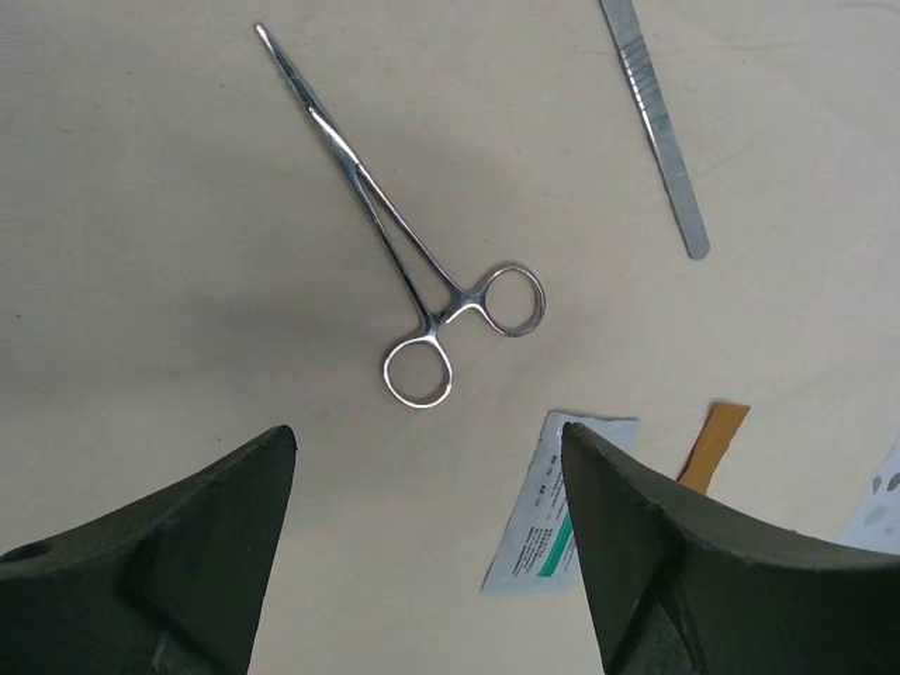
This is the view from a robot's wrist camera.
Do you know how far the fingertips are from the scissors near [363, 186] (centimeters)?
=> About 7.7 cm
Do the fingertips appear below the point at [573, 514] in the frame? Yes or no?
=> No
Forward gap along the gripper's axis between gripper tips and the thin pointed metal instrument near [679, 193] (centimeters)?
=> About 9.6 cm
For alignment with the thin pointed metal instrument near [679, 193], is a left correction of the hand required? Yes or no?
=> No
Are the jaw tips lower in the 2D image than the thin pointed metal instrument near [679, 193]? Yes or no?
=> Yes
